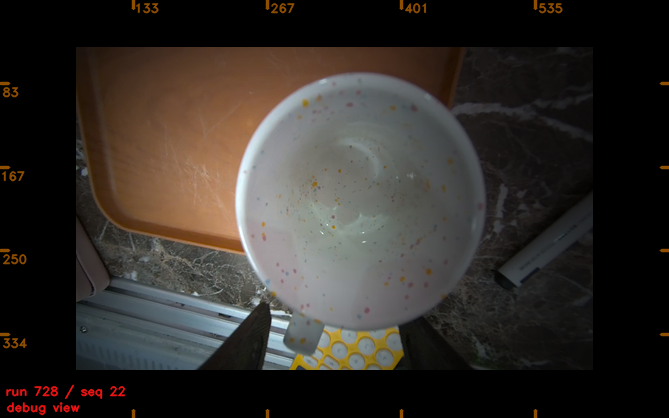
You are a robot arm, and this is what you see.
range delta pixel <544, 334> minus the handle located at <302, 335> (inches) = 3.2
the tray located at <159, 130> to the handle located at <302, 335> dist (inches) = 8.1
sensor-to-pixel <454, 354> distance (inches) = 2.4
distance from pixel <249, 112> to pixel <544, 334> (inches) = 13.0
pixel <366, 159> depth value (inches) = 5.2
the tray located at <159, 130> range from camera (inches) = 6.5
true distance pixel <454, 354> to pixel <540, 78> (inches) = 7.2
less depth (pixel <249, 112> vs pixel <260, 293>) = pixel <249, 112>
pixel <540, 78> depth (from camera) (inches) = 5.1
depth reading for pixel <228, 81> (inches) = 5.9
